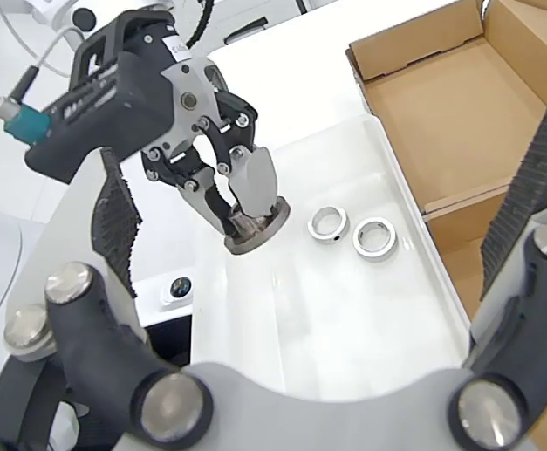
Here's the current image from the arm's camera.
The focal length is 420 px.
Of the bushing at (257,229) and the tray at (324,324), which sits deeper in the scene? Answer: the tray
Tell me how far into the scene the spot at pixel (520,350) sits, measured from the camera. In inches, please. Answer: about 2.5 in
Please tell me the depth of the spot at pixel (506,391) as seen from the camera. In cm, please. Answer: about 6.2 cm
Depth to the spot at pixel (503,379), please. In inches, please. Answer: about 2.5 in
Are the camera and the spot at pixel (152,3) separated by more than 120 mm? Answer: yep
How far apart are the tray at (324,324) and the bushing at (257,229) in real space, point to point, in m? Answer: about 0.192 m
